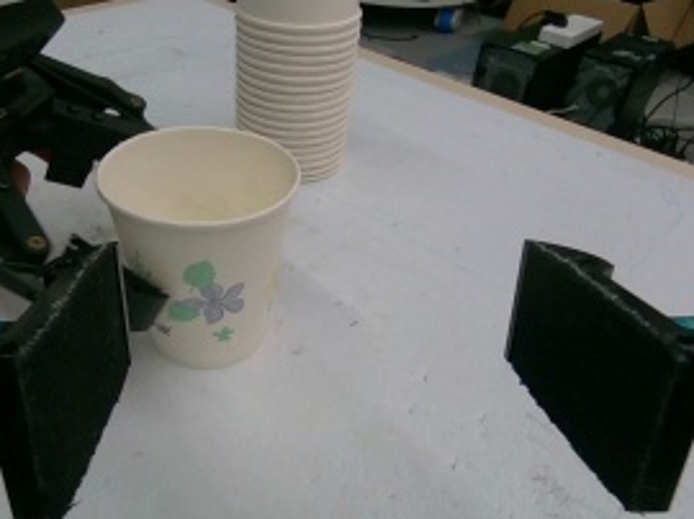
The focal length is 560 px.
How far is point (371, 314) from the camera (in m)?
0.266
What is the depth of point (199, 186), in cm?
23.7
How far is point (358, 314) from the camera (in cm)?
26.6
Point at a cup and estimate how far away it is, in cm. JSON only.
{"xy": [196, 183], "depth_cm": 23.6}
